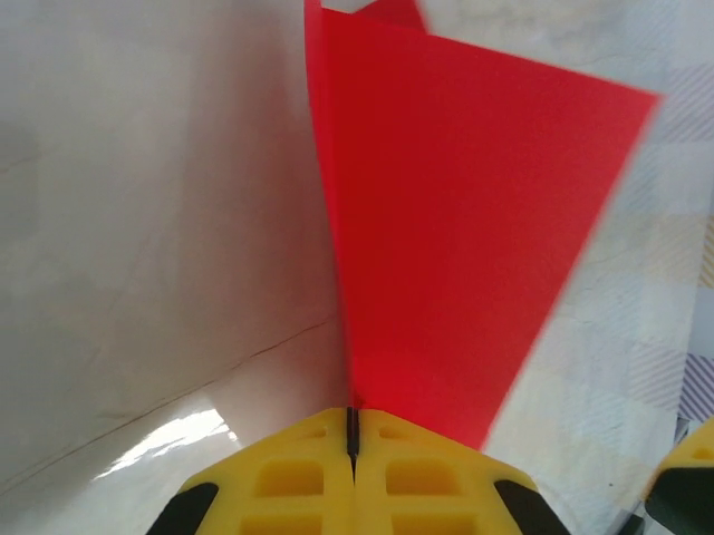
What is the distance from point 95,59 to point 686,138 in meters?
0.438

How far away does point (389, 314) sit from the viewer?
0.118 meters

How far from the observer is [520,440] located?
225 millimetres

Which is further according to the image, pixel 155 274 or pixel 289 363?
pixel 289 363

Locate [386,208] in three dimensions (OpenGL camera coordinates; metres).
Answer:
(0.009, 0.015, -0.112)

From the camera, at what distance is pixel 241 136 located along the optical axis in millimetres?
99

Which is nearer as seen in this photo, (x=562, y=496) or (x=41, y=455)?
(x=41, y=455)

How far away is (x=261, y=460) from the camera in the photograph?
69 millimetres

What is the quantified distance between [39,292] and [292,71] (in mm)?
72

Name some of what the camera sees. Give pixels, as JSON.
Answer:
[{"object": "paper", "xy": [446, 245]}]

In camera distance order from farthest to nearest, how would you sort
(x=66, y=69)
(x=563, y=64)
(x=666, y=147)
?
1. (x=666, y=147)
2. (x=563, y=64)
3. (x=66, y=69)

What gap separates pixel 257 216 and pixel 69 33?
0.160 feet

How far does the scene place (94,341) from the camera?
0.085 m

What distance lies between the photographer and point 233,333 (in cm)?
10.5

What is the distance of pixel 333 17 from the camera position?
107 millimetres

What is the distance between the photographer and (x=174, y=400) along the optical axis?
0.320ft

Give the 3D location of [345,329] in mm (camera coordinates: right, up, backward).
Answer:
(-2, -18, -128)

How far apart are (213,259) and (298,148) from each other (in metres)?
0.035
